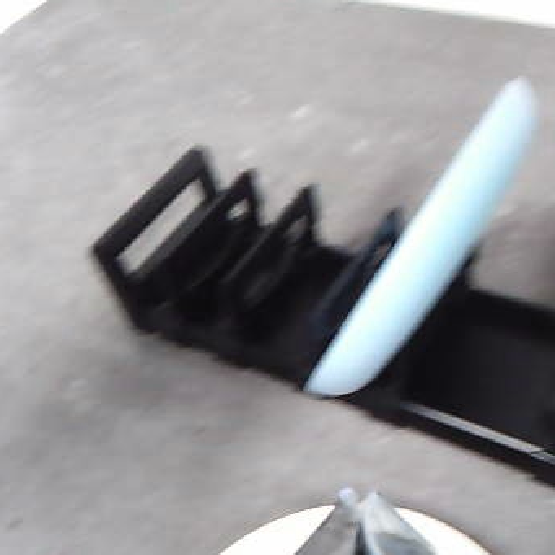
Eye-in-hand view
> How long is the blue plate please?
Best guess, 17.9 cm.
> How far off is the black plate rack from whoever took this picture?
That's 52.0 cm.
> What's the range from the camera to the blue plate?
31.6 cm or so.
